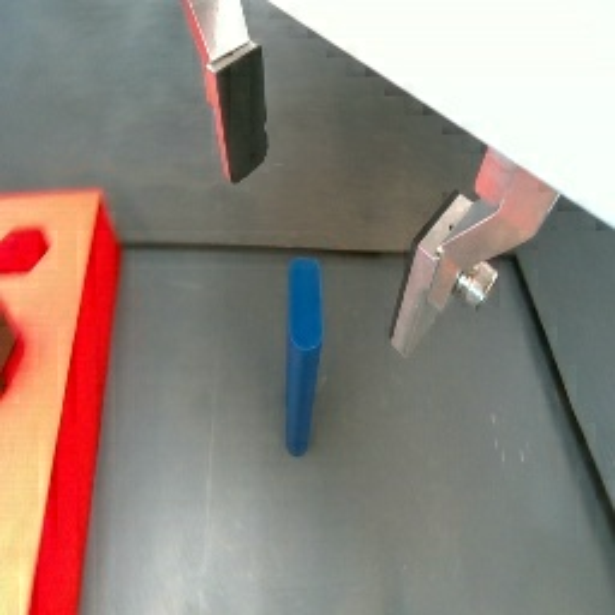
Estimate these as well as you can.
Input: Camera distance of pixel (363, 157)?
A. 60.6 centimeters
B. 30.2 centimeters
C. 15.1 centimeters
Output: B
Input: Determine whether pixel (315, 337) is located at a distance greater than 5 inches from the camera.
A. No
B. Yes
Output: B
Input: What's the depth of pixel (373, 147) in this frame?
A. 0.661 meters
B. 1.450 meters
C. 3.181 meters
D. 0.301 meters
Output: D
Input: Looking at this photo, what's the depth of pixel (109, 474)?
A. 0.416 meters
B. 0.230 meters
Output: B
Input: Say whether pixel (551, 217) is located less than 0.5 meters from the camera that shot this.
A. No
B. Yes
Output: B
